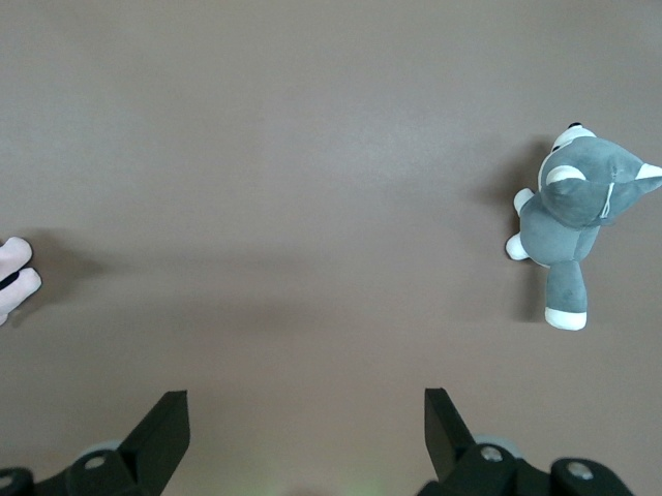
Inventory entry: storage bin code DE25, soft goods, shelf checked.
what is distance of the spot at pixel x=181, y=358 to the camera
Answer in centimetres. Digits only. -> 66.0
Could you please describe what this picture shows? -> A grey and white plush animal lies on a plain beige surface at the right, a pale, soft-looking object is partly visible at the left edge, and two black gripper fingers extend from the bottom.
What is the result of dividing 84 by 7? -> Dividing 84 by 7 gives 12.
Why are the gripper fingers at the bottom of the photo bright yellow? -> The gripper fingers are black, not bright yellow.
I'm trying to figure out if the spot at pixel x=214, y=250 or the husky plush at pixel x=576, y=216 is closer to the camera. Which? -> husky plush at pixel x=576, y=216
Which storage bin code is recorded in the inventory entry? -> DE25
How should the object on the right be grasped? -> Gently, around its soft body.
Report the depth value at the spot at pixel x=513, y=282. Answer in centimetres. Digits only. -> 64.2
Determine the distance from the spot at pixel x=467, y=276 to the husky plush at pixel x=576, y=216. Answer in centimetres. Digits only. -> 18.8
